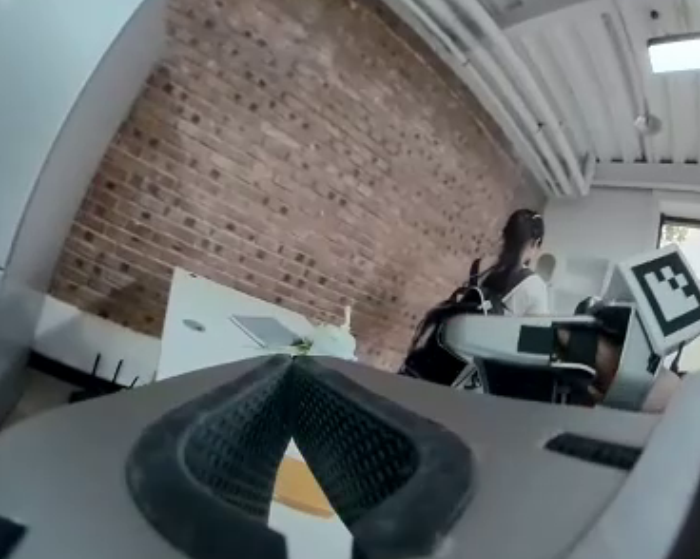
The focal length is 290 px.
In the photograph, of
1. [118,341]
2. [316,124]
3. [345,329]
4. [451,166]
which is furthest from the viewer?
[451,166]

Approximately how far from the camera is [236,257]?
127.8 cm

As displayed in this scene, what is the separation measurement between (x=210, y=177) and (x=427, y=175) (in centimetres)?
134.7

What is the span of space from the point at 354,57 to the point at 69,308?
191.7 cm

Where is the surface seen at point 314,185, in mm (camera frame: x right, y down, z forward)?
(-170, -473, 1389)

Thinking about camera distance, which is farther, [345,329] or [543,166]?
[543,166]

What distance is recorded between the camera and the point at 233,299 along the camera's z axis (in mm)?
1038

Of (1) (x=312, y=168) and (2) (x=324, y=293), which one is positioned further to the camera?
(2) (x=324, y=293)

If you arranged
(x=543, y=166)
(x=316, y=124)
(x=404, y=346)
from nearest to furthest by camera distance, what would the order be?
(x=316, y=124), (x=404, y=346), (x=543, y=166)

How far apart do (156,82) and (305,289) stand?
124.2 cm

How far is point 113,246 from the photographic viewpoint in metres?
0.954

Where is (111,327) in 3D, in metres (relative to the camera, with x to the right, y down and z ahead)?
(-1.044, 0.273, 1.040)

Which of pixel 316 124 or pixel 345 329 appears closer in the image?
pixel 345 329

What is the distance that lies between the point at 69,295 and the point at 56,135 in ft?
2.936

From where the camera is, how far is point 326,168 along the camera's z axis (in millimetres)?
1397

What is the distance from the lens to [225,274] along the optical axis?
1.274 m

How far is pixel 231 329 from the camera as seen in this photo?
0.759 metres

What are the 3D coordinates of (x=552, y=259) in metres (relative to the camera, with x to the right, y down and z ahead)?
(1.932, -0.114, 2.580)

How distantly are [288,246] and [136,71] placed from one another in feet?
3.329

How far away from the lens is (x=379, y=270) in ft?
5.865

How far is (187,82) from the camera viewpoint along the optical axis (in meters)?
0.904

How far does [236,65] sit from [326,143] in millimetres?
590

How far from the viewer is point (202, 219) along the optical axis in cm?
113.6
